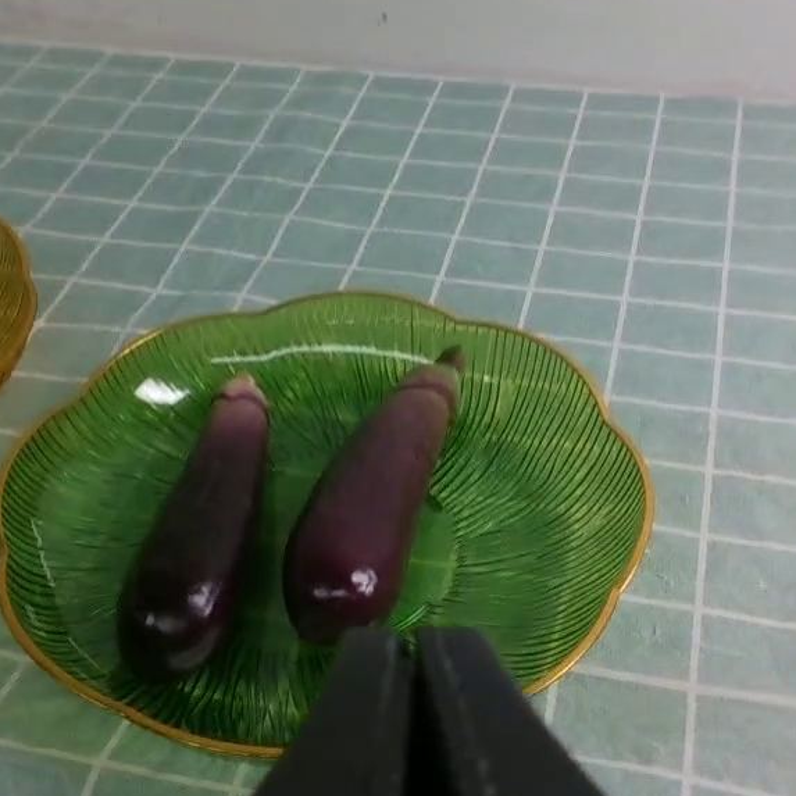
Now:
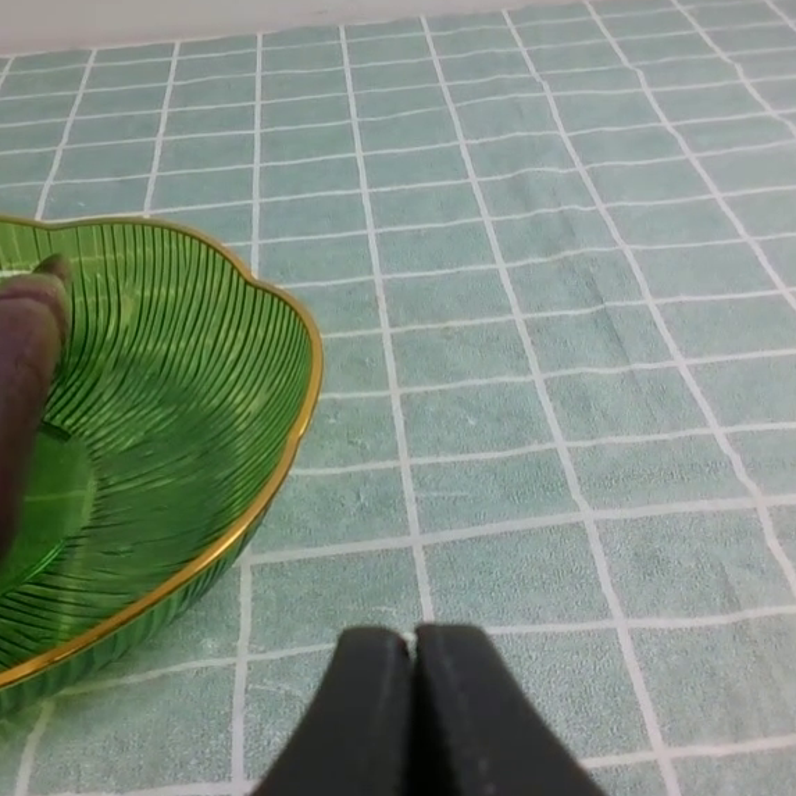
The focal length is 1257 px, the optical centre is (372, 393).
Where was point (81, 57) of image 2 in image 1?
[500, 93]
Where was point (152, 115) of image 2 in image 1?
[550, 178]
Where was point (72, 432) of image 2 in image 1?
[444, 505]
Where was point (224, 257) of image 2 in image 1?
[591, 394]
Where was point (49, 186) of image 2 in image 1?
[455, 241]
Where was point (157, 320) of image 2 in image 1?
[526, 418]
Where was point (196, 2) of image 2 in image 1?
[612, 57]
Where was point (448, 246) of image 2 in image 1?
[783, 392]
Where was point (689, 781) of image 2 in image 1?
out of view
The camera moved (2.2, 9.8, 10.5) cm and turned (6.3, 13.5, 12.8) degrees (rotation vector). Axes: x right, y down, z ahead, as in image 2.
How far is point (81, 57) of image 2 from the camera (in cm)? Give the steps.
In image 1: (500, 93)
Lens distortion: small
Corrected for the turn = (500, 93) rotated by (-6.3, -13.5, -12.8) degrees = (151, 246)
Parallax in y = 246 - 57 = 189 px
Pixels from centre = 246 - 393 = -147 px
Depth = (focal length * move down - pixels from centre * move ahead) / parallax = (1257 * 9.8 - (-147) * 10.5) / 189 = (12318.6 - (-1543.5)) / 189 = 13862.1 / 189 = 73.3 cm
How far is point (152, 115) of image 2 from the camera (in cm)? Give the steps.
In image 1: (550, 178)
Lens distortion: small
Corrected for the turn = (550, 178) rotated by (-6.3, -13.5, -12.8) degrees = (218, 317)
Parallax in y = 317 - 115 = 202 px
Pixels from centre = 317 - 393 = -76 px
Depth = (focal length * move down - pixels from centre * move ahead) / parallax = (1257 * 9.8 - (-76) * 10.5) / 202 = (12318.6 - (-798)) / 202 = 13116.6 / 202 = 64.9 cm
